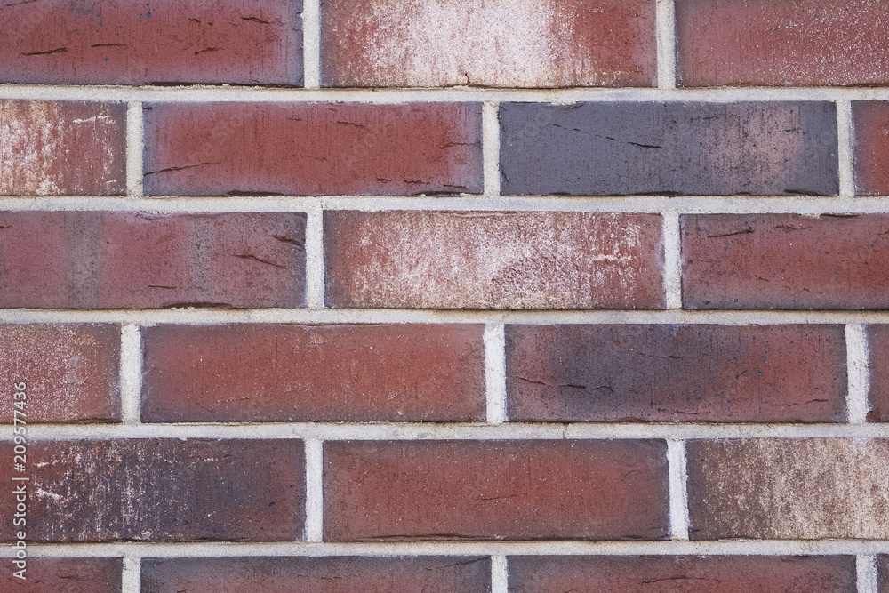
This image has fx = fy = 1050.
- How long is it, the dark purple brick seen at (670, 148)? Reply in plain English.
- Maybe 23.7 centimeters.
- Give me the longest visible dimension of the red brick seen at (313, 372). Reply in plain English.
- Roughly 23.8 centimeters.
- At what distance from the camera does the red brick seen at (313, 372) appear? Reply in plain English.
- It's roughly 74.0 centimeters from the lens.
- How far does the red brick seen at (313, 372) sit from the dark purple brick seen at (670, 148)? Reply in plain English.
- 29.9 centimeters or so.
